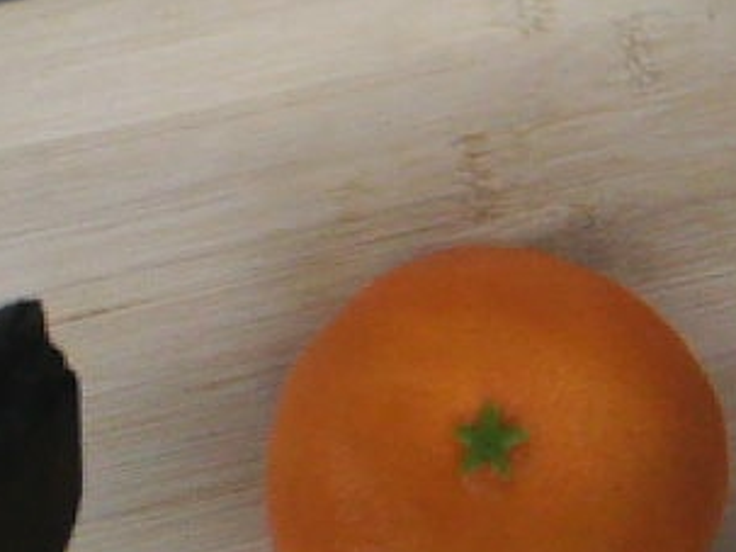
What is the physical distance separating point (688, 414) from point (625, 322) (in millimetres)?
16

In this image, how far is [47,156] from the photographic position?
0.252 metres

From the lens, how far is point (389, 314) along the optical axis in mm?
188

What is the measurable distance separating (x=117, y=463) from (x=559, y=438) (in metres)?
0.099

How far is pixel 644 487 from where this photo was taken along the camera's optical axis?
0.573ft

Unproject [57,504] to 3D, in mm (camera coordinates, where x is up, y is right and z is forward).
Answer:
(-20, -27, 111)

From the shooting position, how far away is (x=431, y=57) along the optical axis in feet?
0.815

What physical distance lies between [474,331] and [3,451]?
0.095 meters

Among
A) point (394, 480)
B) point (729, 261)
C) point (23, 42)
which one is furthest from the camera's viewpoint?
point (23, 42)

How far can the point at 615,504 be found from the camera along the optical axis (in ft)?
0.569

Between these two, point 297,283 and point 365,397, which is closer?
point 365,397

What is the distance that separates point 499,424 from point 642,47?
0.344 ft

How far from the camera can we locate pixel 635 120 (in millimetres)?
241

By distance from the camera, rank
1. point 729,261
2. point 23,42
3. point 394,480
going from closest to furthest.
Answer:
1. point 394,480
2. point 729,261
3. point 23,42

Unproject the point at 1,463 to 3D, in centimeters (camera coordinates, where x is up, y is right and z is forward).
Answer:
(-1.4, -2.8, 9.8)

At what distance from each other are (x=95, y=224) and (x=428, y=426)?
0.330 feet

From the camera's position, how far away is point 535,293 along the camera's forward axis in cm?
18.5

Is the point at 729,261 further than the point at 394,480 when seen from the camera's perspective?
Yes

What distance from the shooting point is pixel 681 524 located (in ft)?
0.581

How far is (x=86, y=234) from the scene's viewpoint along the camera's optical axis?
0.813 feet

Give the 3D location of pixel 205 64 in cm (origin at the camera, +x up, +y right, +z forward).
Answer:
(4.5, -3.5, 25.3)

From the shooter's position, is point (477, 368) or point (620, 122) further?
point (620, 122)

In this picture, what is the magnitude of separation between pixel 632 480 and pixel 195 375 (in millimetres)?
98
